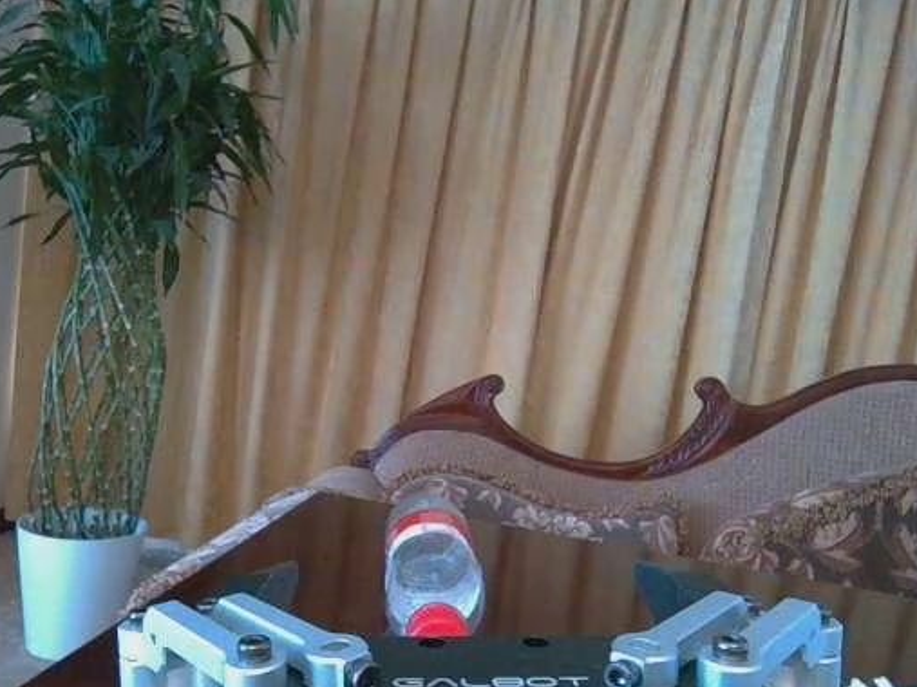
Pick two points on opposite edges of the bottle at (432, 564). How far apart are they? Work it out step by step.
Physical size ~ 6.0 cm
Edges: (386, 564), (480, 564)
Size in the image = 480 - 386 = 94 px
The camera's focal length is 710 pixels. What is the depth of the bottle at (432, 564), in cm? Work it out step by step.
Depth = focal length * physical size / size in the image = 710 * 6.0 / 94 = 45.3 cm
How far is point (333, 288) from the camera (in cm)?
245.9
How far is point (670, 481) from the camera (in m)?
1.816
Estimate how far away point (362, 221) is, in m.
2.415
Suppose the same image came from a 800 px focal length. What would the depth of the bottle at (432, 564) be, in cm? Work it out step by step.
Depth = focal length * physical size / size in the image = 800 * 6.0 / 94 = 51.1 cm
